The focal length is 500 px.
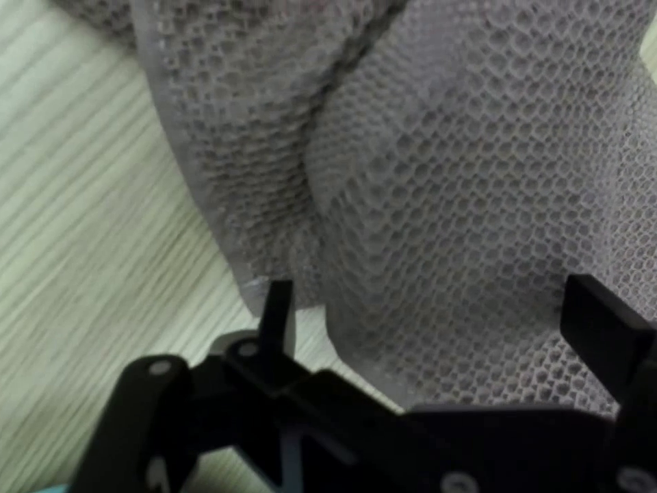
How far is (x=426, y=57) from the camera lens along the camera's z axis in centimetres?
12.1

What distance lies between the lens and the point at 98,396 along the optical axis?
0.17m

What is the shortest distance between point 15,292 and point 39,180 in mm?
36

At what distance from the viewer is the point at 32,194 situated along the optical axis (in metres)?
0.15

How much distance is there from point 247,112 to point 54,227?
0.07m

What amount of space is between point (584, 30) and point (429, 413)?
0.10 meters

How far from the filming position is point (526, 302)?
154 millimetres

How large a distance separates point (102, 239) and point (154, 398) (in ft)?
0.26

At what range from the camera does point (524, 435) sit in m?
0.09

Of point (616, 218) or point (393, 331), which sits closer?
point (393, 331)

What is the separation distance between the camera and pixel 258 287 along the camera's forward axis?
0.17m

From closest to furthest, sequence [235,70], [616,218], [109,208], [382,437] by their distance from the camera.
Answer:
[382,437] → [235,70] → [109,208] → [616,218]

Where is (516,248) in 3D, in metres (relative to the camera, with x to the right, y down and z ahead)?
(0.055, 0.001, 0.146)

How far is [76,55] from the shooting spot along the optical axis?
0.483 feet

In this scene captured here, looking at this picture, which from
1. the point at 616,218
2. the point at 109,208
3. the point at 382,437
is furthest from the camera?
the point at 616,218

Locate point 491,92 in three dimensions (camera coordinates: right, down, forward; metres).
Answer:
(0.041, -0.039, 0.125)

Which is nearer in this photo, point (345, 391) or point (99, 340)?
point (345, 391)

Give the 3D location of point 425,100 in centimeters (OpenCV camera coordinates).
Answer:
(2.4, -3.5, 12.1)

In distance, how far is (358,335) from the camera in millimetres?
140

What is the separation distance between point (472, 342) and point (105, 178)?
124 mm

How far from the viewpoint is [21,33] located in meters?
0.14

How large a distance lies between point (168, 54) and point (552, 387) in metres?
0.15

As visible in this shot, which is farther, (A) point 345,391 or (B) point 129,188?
(B) point 129,188
